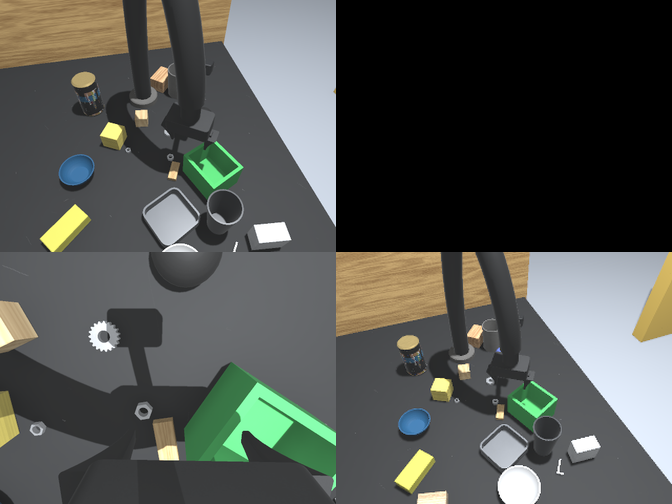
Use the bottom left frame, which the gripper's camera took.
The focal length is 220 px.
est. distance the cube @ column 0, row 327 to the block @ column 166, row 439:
18.0 centimetres
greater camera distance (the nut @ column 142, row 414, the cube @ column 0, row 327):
the nut
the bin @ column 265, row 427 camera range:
23.9 centimetres
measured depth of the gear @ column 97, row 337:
21.6 centimetres
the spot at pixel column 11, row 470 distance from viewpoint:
26.7 centimetres
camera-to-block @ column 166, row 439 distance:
23.8 centimetres
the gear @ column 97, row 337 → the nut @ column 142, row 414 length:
9.0 centimetres
